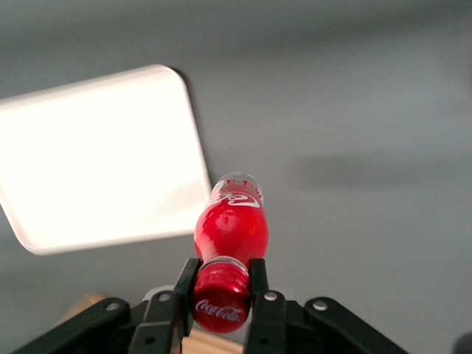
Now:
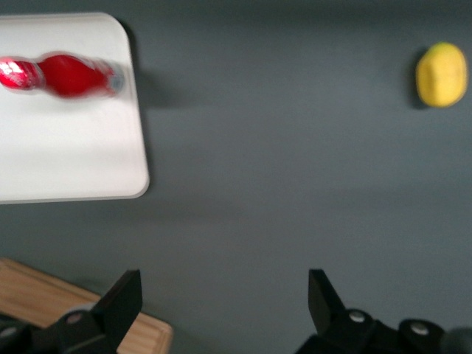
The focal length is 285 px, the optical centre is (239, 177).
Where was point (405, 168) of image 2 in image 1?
out of view
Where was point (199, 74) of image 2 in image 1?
[253, 105]
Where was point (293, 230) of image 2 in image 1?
[364, 246]
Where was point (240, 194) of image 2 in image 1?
[305, 215]
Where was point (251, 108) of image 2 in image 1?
[308, 130]
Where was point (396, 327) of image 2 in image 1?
on the gripper
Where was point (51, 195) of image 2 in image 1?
[128, 234]
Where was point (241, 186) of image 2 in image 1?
[305, 207]
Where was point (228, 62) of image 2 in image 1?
[281, 89]
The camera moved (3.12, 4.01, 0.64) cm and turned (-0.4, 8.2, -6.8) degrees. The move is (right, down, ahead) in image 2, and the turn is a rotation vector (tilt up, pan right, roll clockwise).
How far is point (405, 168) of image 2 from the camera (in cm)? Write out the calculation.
Match in image 1: out of view, so can't triangulate
Depth by eye: about 46.3 cm
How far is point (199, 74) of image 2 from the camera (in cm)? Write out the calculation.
Match in image 1: (253, 105)
Lens distortion: small
Corrected for the turn = (253, 105) rotated by (0.4, -8.2, 6.8) degrees = (221, 103)
Shift in y = 103 - 74 = 29 px
Pixels from centre = 103 - 177 = -74 px
Depth = (focal length * move down - pixels from centre * move ahead) / shift = (285 * 4.01 - (-74) * 0.64) / 29 = (1142.85 - (-47.36)) / 29 = 1190.21 / 29 = 41.0 cm
